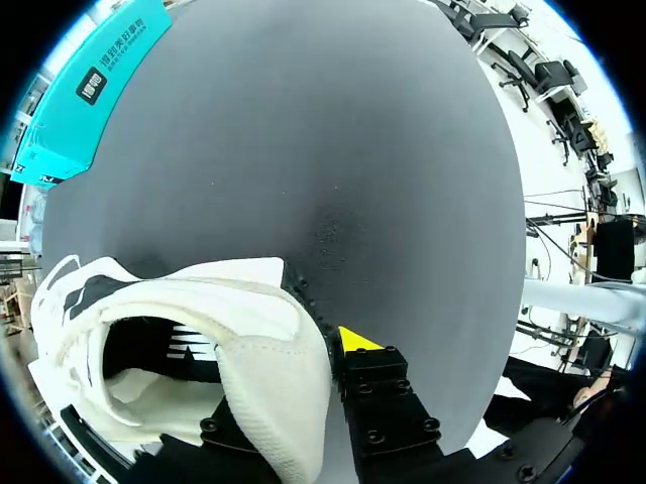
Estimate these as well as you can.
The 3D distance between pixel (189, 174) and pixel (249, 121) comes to 8.4 cm.
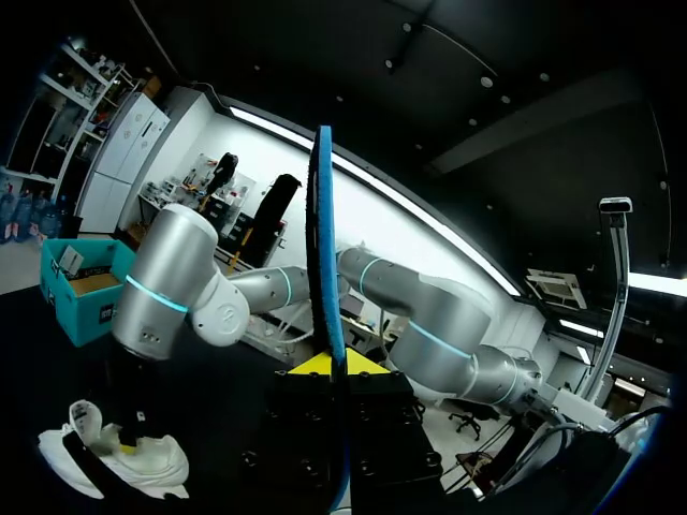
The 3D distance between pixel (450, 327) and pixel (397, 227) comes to 327.9 cm.
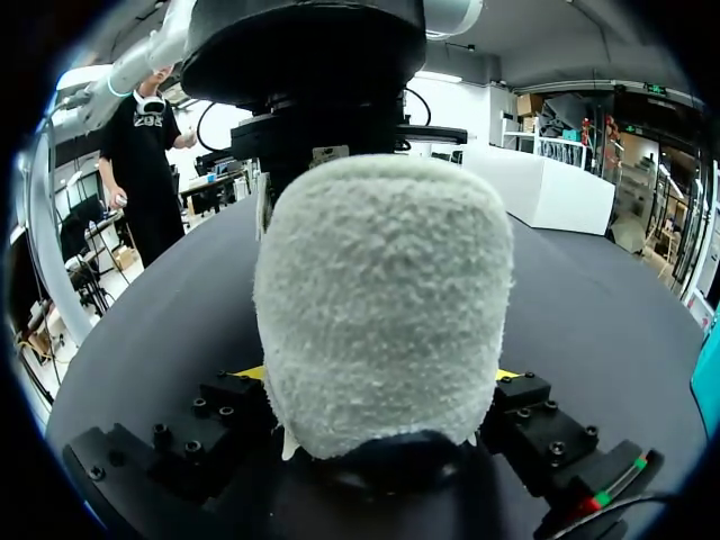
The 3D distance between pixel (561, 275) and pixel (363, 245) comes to 30.2 cm.
